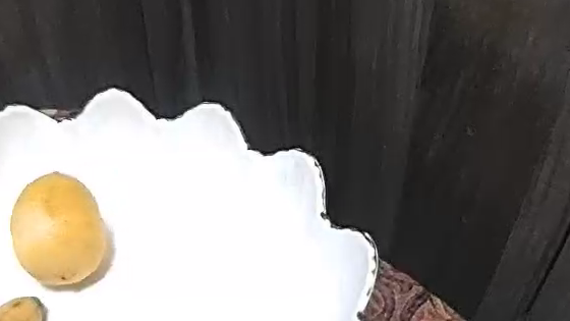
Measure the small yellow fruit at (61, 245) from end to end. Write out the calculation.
Physical size ~ 6.0 cm
Edge pixels: (39, 178), (74, 283)
Size in pixels = sqrt((74 - 39)**2 + (283 - 178)**2) = 111 px
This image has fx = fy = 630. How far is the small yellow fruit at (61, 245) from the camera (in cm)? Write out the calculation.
Distance = focal length * physical size / size in pixels = 630 * 6.0 / 111 = 34.1 cm
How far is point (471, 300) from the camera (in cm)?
39.4
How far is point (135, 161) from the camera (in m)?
0.365
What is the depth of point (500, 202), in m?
0.338
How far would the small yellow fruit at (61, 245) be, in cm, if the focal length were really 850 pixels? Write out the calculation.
Distance = focal length * physical size / size in pixels = 850 * 6.0 / 111 = 45.9 cm
